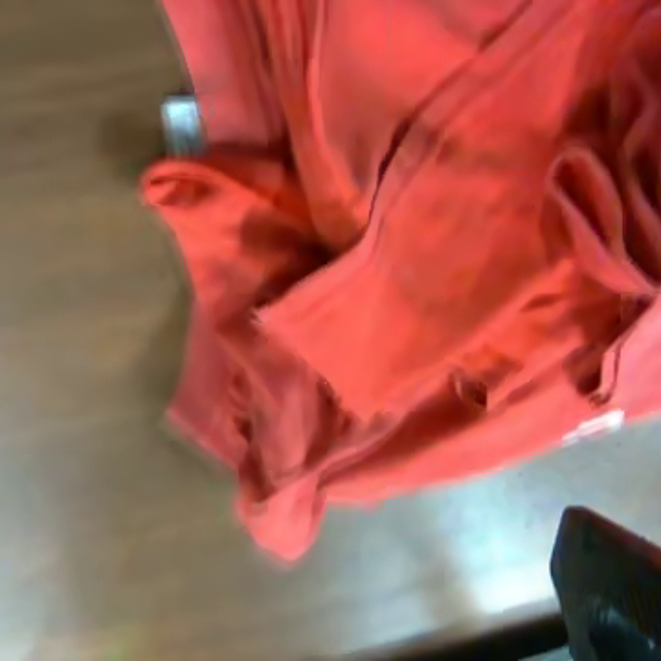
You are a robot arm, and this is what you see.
1. Looking down the gripper's axis, how far ahead of the tips is the red cloth located at (417, 213) in cm?
14.1 centimetres
2. In which lateral direction, left or right, does the red cloth located at (417, 213) sit relative to the gripper?
right
3. on the wrist cam picture how far up or down is the red cloth located at (417, 213) from where the fingers aim
(in cm)
up: 1.6 centimetres
